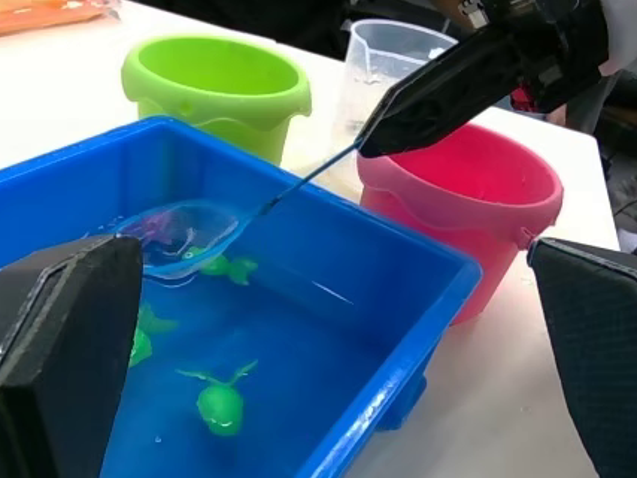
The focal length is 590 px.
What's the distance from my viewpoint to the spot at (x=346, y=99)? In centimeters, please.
45.8
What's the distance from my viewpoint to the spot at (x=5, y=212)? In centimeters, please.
24.8
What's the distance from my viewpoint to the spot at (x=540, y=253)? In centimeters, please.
9.6
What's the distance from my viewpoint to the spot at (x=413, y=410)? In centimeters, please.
27.1
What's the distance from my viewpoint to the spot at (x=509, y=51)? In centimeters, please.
24.8
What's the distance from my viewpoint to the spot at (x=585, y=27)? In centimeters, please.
22.9
